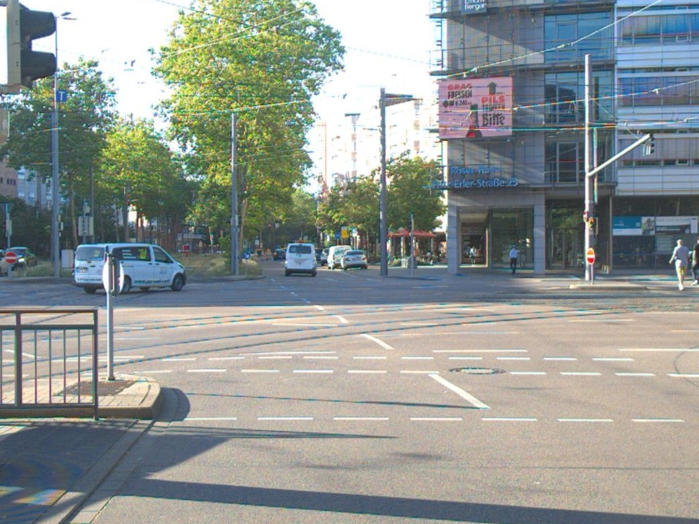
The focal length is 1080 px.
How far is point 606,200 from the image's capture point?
2499 inches

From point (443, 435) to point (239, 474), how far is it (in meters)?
2.25

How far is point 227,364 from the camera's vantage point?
1501 centimetres

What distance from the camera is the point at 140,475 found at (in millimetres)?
7656

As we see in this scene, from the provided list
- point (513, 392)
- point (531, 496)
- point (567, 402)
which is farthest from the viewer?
point (513, 392)

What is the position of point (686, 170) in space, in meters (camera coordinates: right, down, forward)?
(18.60, -4.86, 59.92)

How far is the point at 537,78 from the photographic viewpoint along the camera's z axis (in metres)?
62.9

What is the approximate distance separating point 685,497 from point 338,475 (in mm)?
2323

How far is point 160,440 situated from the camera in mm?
8901

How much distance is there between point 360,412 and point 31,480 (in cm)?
391

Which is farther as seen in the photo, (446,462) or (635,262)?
(635,262)

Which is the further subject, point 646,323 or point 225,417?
point 646,323

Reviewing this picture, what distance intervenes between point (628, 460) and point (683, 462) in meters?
0.40

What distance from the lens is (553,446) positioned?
28.4ft

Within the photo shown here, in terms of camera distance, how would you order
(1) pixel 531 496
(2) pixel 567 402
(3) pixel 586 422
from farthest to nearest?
(2) pixel 567 402 > (3) pixel 586 422 > (1) pixel 531 496

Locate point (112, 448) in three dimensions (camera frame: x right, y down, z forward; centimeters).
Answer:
(-186, 139, 850)

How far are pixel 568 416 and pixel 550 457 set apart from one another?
2.10 meters

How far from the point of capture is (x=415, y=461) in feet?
26.8

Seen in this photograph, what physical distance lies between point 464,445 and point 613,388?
4.36 meters

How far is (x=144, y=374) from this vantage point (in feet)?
44.9

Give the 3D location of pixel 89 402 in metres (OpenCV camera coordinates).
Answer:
(-2.43, 1.26, 10.13)

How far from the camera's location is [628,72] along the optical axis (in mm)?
60488

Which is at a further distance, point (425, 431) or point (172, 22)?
point (172, 22)
